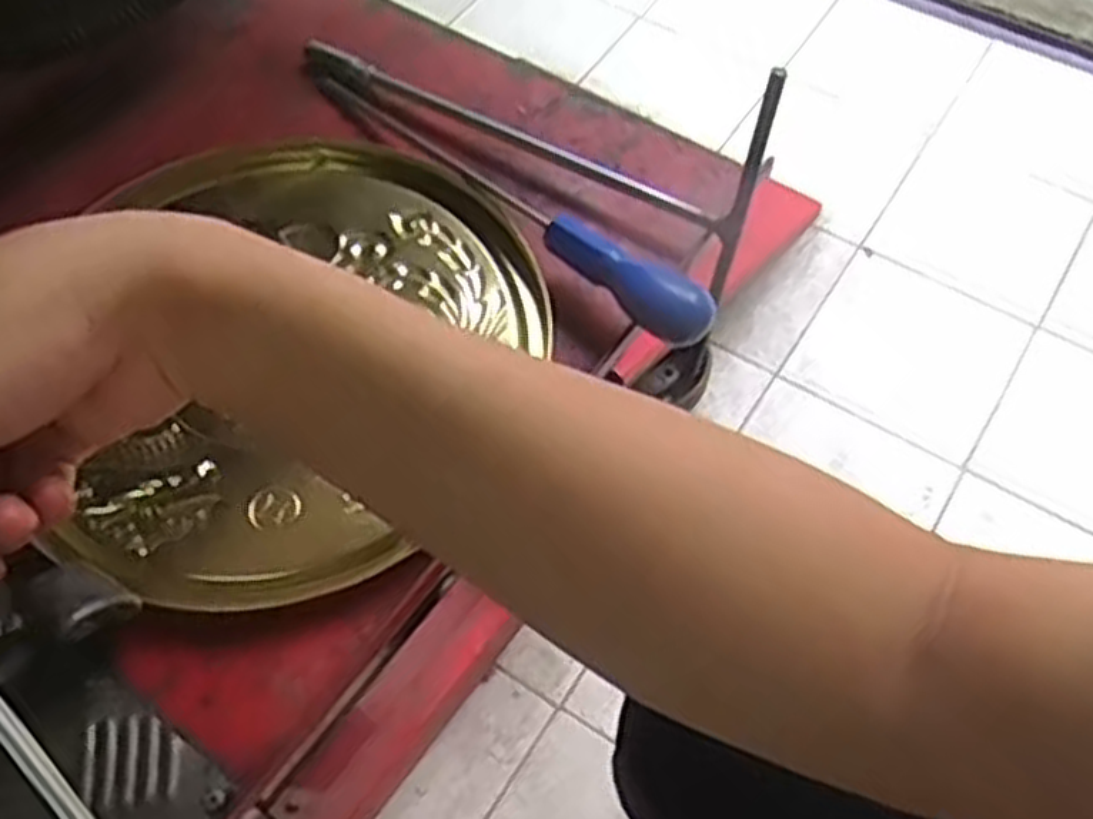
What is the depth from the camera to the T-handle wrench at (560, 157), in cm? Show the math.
Opposite edges: (307, 40), (727, 281)
True size across the view ≈ 24.5 cm
Apparent size = √((727 - 307)² + (281 - 40)²) = 484 px
Focal length ≈ 1040 px
Depth = focal length × true size / apparent size = 1040 × 24.5 / 484 = 52.6 cm
